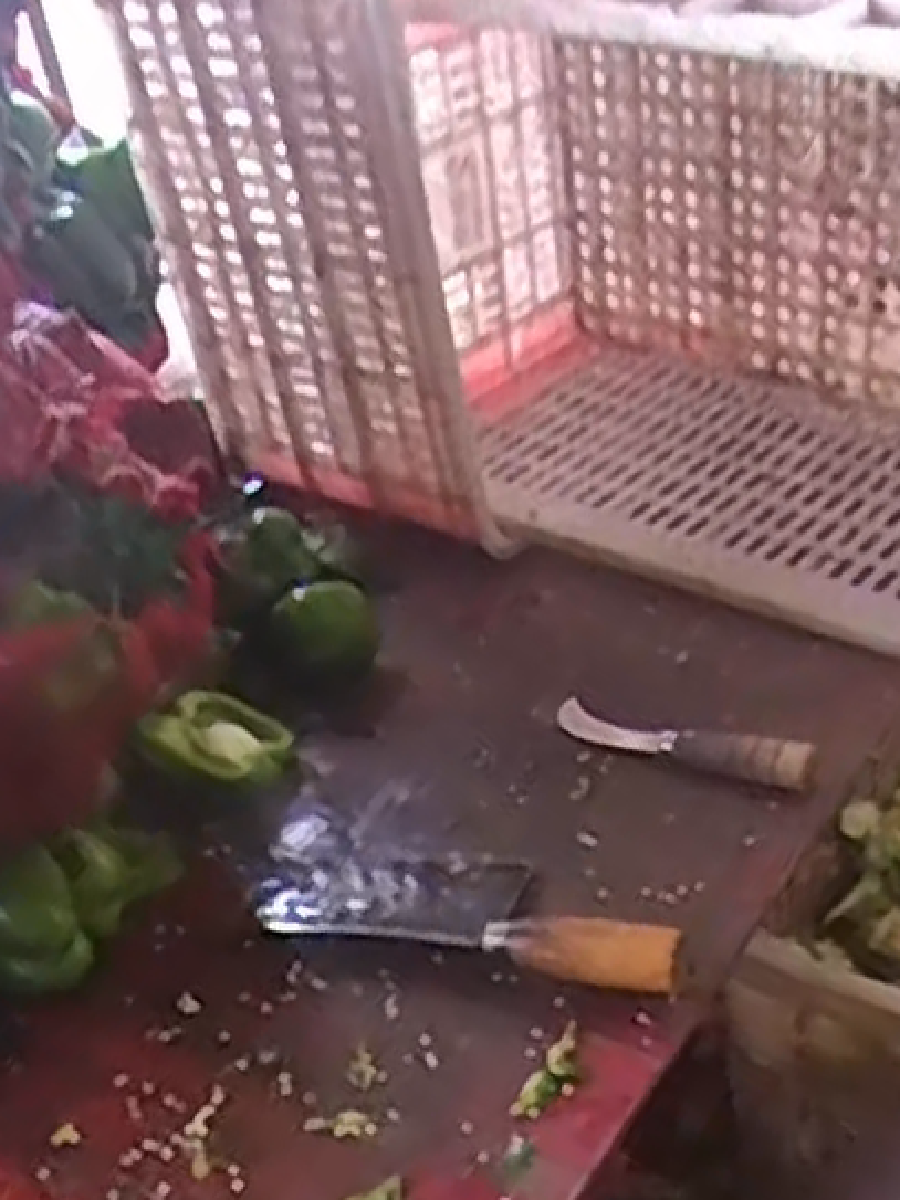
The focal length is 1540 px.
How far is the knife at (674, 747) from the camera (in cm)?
87.3
